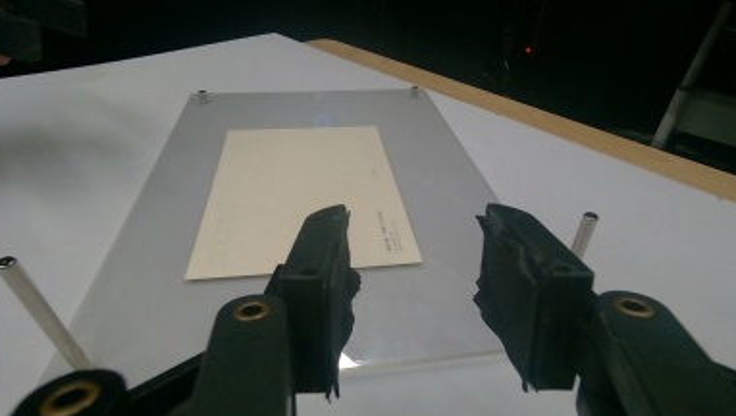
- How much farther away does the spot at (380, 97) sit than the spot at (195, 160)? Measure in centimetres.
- 12.0 cm
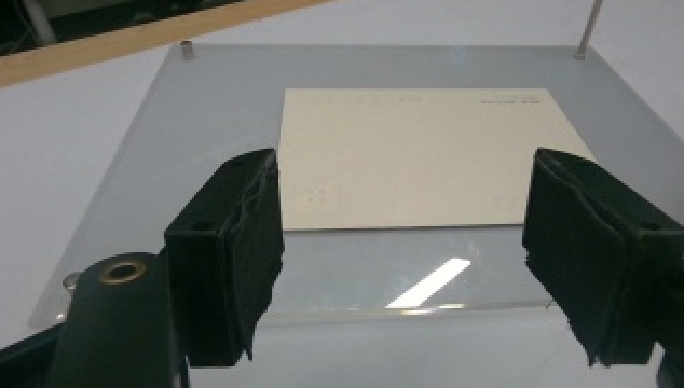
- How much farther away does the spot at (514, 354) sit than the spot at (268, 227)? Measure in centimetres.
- 8.0 cm
